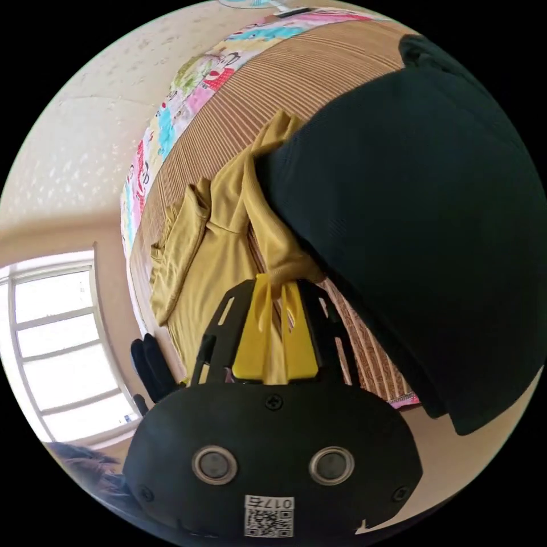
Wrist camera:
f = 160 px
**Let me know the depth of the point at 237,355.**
6.6 centimetres.

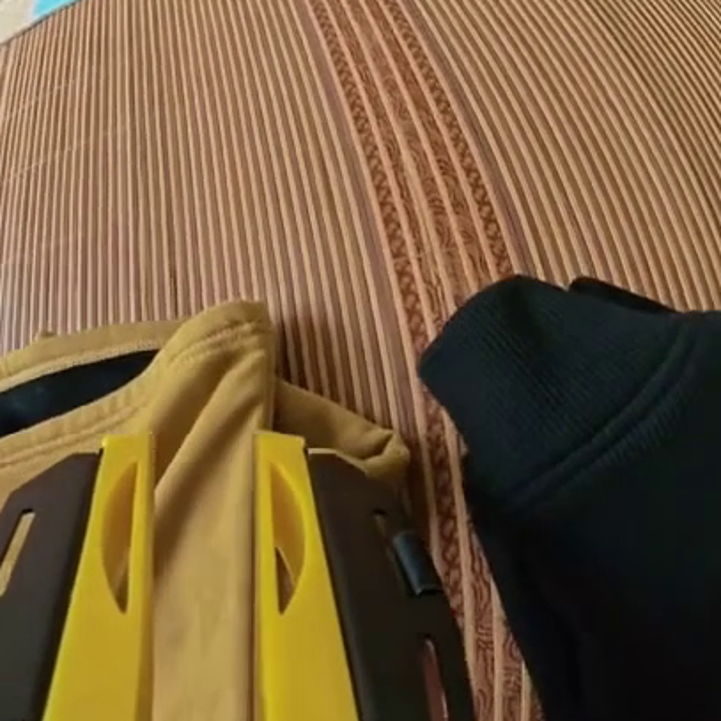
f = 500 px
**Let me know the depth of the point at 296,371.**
22.5 centimetres.

